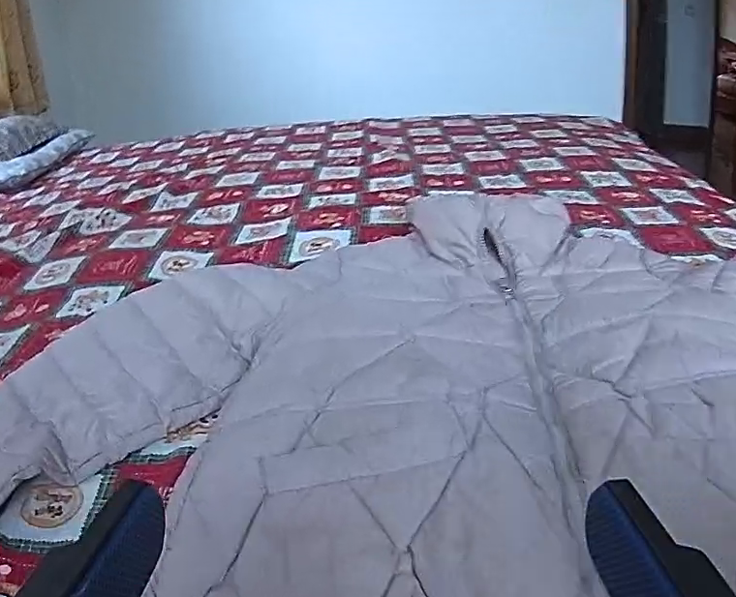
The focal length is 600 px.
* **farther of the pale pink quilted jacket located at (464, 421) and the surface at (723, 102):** the surface at (723, 102)
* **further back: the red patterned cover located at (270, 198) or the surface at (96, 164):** the surface at (96, 164)
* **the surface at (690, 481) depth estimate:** 0.3 m
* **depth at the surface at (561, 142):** 1.2 m
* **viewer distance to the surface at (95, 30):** 2.3 m
